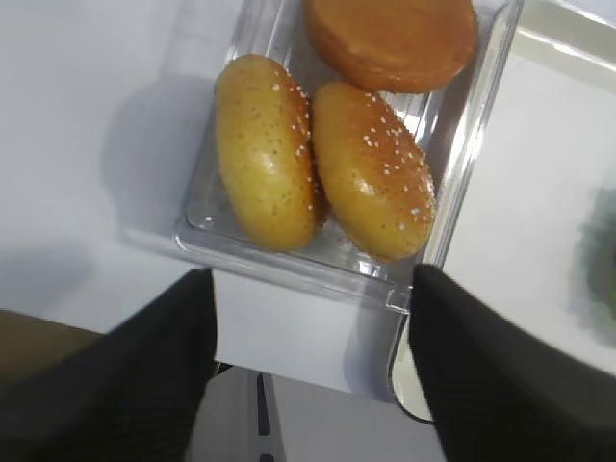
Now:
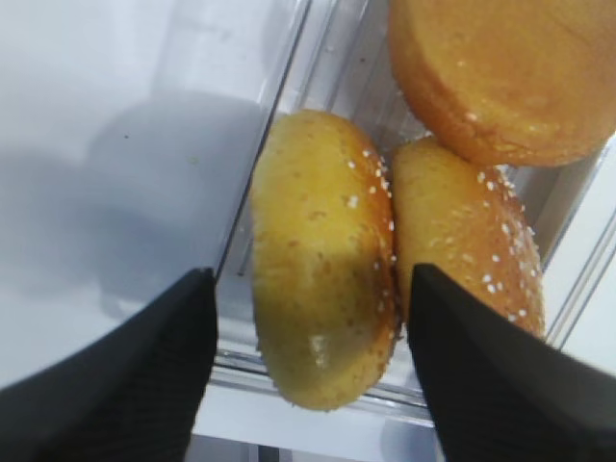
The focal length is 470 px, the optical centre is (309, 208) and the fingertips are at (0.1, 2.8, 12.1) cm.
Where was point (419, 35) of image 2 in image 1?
[317, 7]
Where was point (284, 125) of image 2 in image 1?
[231, 65]
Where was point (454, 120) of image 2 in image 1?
[343, 55]
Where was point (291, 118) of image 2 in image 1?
[235, 60]
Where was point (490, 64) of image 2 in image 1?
[362, 23]
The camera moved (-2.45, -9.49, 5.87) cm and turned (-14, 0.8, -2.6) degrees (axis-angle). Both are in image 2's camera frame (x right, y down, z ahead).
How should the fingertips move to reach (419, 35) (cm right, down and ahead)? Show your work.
Match in image 1: (317, 7)
Lens distortion: small
With the camera's turn undone = (317, 7) rotated by (14, -0.8, 2.6) degrees = (325, -147)
Parallax in y = -147 - 35 = -182 px
Pixels from centre = -147 - 208 = -355 px
Depth = (focal length · move down - pixels from centre · move ahead) / parallax = (470 · (-9.49) - (-355) · 5.87) / (-182) = (-4460.3 - (-2083.85)) / (-182) = -2376.45 / (-182) = 13.1 cm
Right of the camera = (x - centre x) · depth / focal length = (419 - 309) · 13.1 / 470 = 3.1 cm
Down from the camera = (y - centre y) · depth / focal length = (35 - 208) · 13.1 / 470 = -4.8 cm
From the fingertips = (right, down, depth) - fingertips = (3.1, -4.8, 13.1) - (0.1, 2.8, 12.1) = (3.0, -7.6, 1.0) cm
Between the fingers? no
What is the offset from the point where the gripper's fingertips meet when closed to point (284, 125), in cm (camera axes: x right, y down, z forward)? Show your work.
Match in image 1: (231, 65)
Lens distortion: small
With the camera's turn undone = (231, 65) rotated by (14, -0.8, 2.6) degrees = (225, -78)
Parallax in y = -78 - 125 = -203 px
Pixels from centre = -78 - 208 = -286 px
Depth = (focal length · move down - pixels from centre · move ahead) / parallax = (470 · (-9.49) - (-286) · 5.87) / (-203) = (-4460.3 - (-1678.82)) / (-203) = -2781.48 / (-203) = 13.7 cm
Right of the camera = (x - centre x) · depth / focal length = (284 - 309) · 13.7 / 470 = -0.7 cm
Down from the camera = (y - centre y) · depth / focal length = (125 - 208) · 13.7 / 470 = -2.4 cm
From the fingertips = (right, down, depth) - fingertips = (-0.7, -2.4, 13.7) - (0.1, 2.8, 12.1) = (-0.8, -5.2, 1.6) cm
Between the fingers? no
